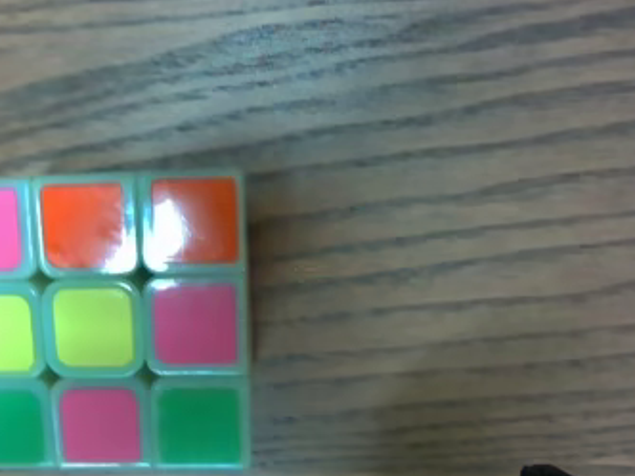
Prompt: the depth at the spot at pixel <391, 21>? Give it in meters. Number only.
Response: 0.160

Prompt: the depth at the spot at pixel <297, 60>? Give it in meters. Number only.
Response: 0.159

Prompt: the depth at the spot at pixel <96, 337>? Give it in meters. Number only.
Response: 0.106

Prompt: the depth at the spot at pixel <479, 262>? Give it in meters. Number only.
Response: 0.169

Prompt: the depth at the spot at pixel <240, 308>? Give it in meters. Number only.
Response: 0.108

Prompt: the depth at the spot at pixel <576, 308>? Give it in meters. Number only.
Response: 0.173

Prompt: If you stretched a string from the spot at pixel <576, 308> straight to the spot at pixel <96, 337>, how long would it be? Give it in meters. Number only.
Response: 0.125

